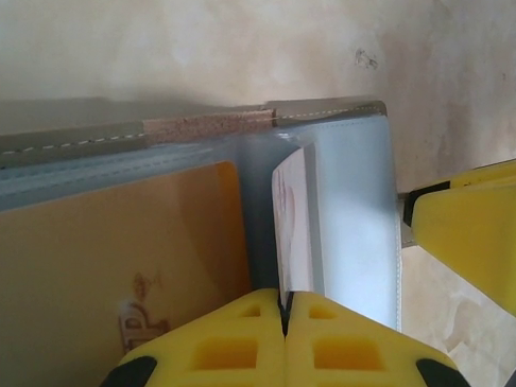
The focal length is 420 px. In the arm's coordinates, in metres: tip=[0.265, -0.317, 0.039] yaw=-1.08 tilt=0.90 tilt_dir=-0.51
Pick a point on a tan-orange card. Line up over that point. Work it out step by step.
Tan-orange card: pixel (71, 280)
Going straight down, the gripper lands at: (242, 297)
Error right in the picture: about -0.040 m
Error up in the picture: about 0.012 m
Picture right, in the arm's axes = (cos(yaw), sin(yaw)) = (cos(-1.08), sin(-1.08)) = (0.471, -0.882)
Picture up, in the arm's axes = (-sin(yaw), cos(yaw)) = (0.882, 0.471)
Move = error right * picture right + error up * picture up = -0.040 * (0.471, -0.882) + 0.012 * (0.882, 0.471) = (-0.008, 0.041) m
Target = tip + move = (0.265, -0.317) + (-0.008, 0.041) = (0.257, -0.276) m
Length of the move = sqrt((-0.008)^2 + 0.041^2) = 0.042 m
Already lined up (within 0.02 m)? 0.042 >= 0.02, so no
